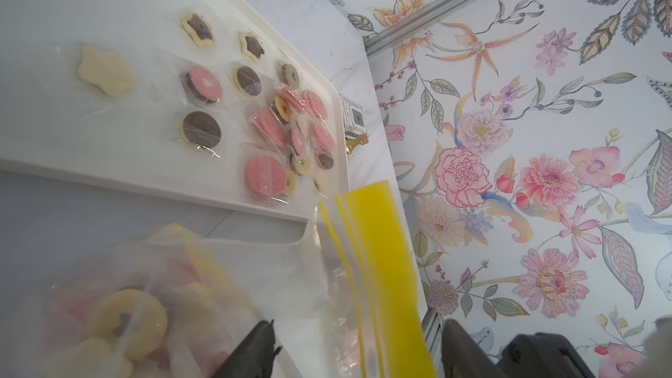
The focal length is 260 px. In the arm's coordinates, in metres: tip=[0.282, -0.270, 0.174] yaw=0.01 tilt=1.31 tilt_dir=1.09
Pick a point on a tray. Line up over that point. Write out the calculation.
Tray: pixel (49, 129)
Where the gripper would land: (141, 346)
Error right in the image ≈ -0.086 m
Error up in the image ≈ 0.099 m
Image right, in the arm's axes = (cos(yaw), sin(yaw)) = (cos(0.01), sin(0.01)) = (1.000, 0.010)
Image up, in the arm's axes = (-sin(yaw), cos(yaw)) = (-0.010, 1.000)
Move = error right · image right + error up · image up = -0.086 · (1.000, 0.010) + 0.099 · (-0.010, 1.000) = (-0.087, 0.098) m
New position = tip + move = (0.282, -0.270) + (-0.087, 0.098) = (0.195, -0.172) m
Distance to move = √((-0.087)² + 0.098²) = 0.131 m
Lined up before the move (within 0.02 m)? 0.131 ≥ 0.02, so no
